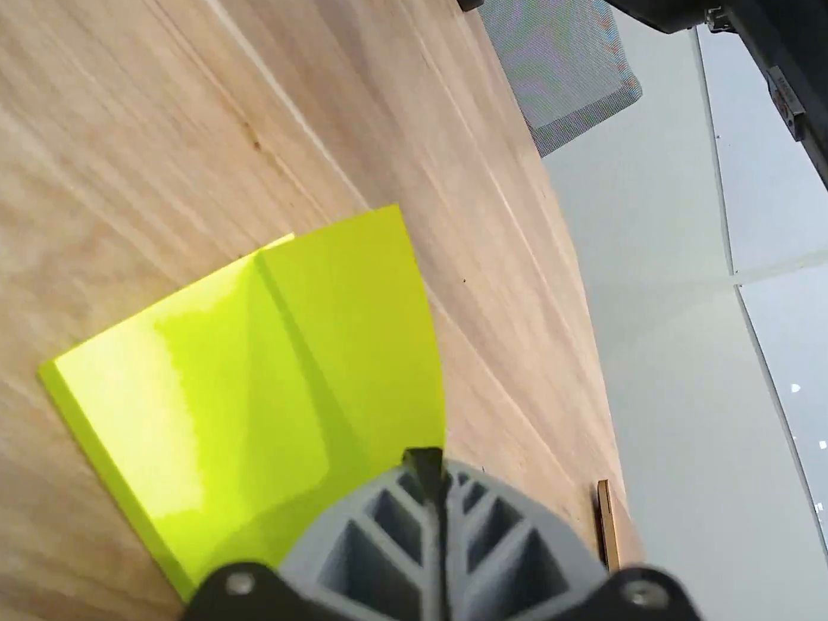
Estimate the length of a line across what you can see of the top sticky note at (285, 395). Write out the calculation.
Real size ≈ 7.4 cm
Opposite edges: (110, 491), (431, 317)
Size in the image = √((431 - 110)² + (491 - 317)²) = 365 px
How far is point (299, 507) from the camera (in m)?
0.121
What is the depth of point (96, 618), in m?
0.085
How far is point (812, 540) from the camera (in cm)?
206.2
